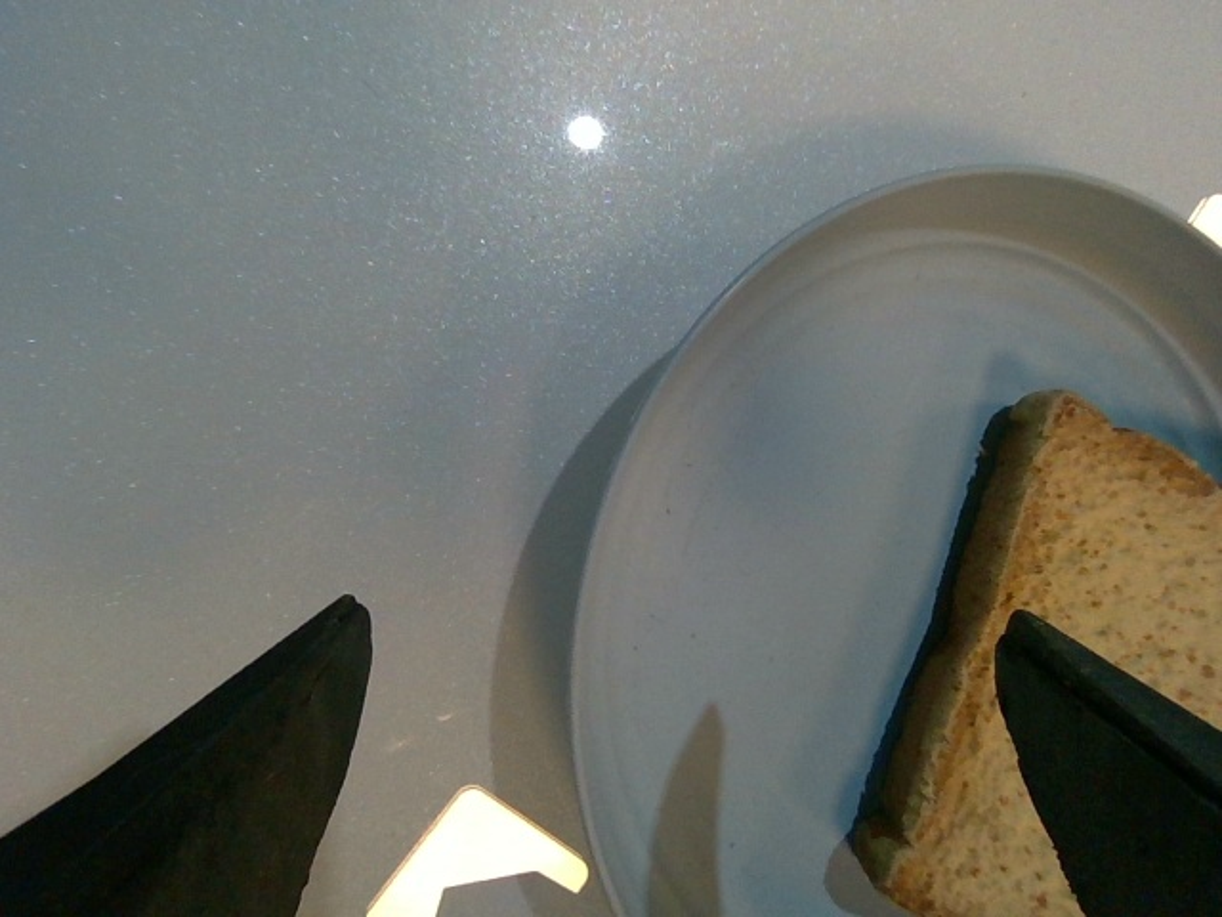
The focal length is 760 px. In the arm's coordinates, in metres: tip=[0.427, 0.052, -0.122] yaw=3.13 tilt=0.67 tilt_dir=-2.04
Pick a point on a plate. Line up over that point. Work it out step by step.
Plate: pixel (783, 501)
Where the gripper would land: (557, 589)
Gap right in the image ~ 0.047 m
Gap up in the image ~ 0.020 m
Image right, in the arm's axes = (cos(yaw), sin(yaw)) = (cos(3.13), sin(3.13)) = (-1.000, 0.012)
Image up, in the arm's axes = (-sin(yaw), cos(yaw)) = (-0.012, -1.000)
Move = gap right * image right + gap up * image up = 0.047 * (-1.000, 0.012) + 0.020 * (-0.012, -1.000) = (-0.047, -0.019) m
New position = tip + move = (0.427, 0.052) + (-0.047, -0.019) = (0.380, 0.033) m
Length of the move = sqrt((-0.047)**2 + (-0.019)**2) = 0.051 m
Already lined up (within 0.02 m)? 0.051 >= 0.02, so no
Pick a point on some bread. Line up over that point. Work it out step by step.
Bread: pixel (1096, 530)
Where the gripper would land: (557, 589)
Gap right in the image ~ 0.104 m
Gap up in the image ~ 0.014 m
Image right, in the arm's axes = (cos(yaw), sin(yaw)) = (cos(3.13), sin(3.13)) = (-1.000, 0.012)
Image up, in the arm's axes = (-sin(yaw), cos(yaw)) = (-0.012, -1.000)
Move = gap right * image right + gap up * image up = 0.104 * (-1.000, 0.012) + 0.014 * (-0.012, -1.000) = (-0.104, -0.013) m
New position = tip + move = (0.427, 0.052) + (-0.104, -0.013) = (0.323, 0.039) m
Length of the move = sqrt((-0.104)**2 + (-0.013)**2) = 0.105 m
Already lined up (within 0.02 m)? 0.105 >= 0.02, so no
